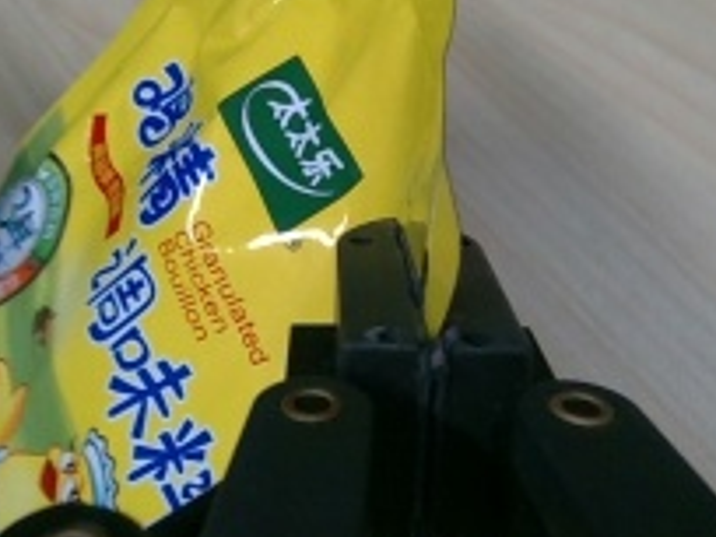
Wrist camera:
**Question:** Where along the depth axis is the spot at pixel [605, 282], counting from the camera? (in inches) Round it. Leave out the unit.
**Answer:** 8

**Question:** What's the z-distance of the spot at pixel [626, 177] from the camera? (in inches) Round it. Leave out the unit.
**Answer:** 8

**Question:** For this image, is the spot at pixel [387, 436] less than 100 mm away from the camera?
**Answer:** yes

